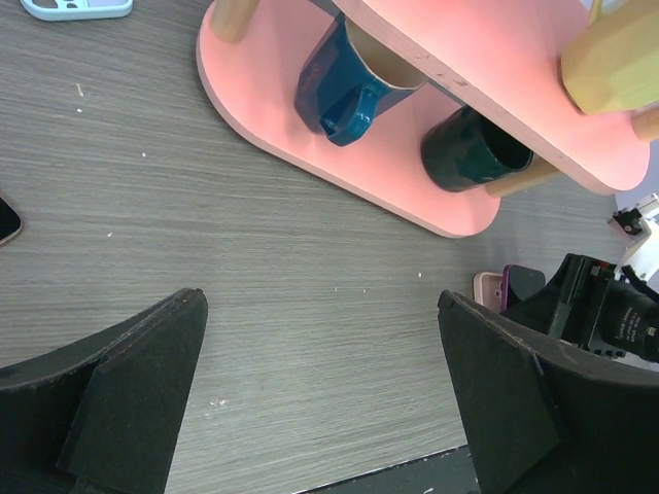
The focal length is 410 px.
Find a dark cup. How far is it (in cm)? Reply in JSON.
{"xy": [467, 153], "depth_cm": 40.2}
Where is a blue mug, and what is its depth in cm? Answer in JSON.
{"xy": [353, 77], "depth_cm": 29.5}
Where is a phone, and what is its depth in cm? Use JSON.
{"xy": [10, 220], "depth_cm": 27.0}
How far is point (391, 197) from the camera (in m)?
0.421
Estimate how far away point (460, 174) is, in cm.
42.6
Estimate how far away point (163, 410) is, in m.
0.110
